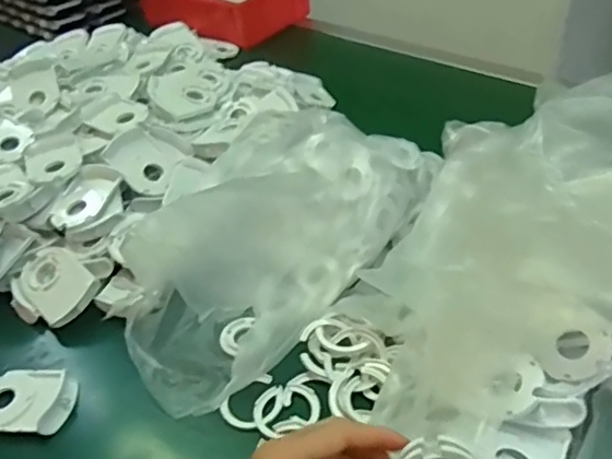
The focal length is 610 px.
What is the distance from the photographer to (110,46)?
2.843ft

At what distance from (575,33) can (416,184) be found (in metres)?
0.875

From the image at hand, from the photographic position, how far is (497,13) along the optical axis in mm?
1689

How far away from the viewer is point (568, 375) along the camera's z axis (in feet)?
1.468

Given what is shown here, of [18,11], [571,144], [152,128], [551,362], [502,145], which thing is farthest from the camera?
[18,11]

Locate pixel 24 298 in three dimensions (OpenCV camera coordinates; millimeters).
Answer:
(-274, 68, 592)

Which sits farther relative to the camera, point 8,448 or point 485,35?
point 485,35

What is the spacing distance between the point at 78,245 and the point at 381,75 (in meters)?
0.826

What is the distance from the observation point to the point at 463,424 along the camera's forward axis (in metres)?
0.417

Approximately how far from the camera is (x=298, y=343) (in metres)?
0.516

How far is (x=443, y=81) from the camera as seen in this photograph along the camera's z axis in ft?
4.091

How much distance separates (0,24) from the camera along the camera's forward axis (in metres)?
1.296

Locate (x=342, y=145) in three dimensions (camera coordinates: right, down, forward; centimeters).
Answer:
(3.6, -8.3, 60.1)

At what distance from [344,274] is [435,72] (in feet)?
2.668

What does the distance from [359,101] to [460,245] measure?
0.840m

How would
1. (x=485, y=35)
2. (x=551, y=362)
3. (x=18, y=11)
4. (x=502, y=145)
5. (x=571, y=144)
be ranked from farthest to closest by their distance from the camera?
(x=485, y=35)
(x=18, y=11)
(x=502, y=145)
(x=571, y=144)
(x=551, y=362)

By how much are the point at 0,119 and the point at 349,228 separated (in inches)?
17.33

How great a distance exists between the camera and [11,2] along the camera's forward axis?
1.195m

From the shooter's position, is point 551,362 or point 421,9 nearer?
point 551,362

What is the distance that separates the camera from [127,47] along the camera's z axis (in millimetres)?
858

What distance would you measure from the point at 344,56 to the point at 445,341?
89.3 centimetres

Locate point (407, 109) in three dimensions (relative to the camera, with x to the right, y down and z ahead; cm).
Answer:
(21.4, -25.3, 128.4)

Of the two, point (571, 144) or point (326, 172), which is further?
point (326, 172)
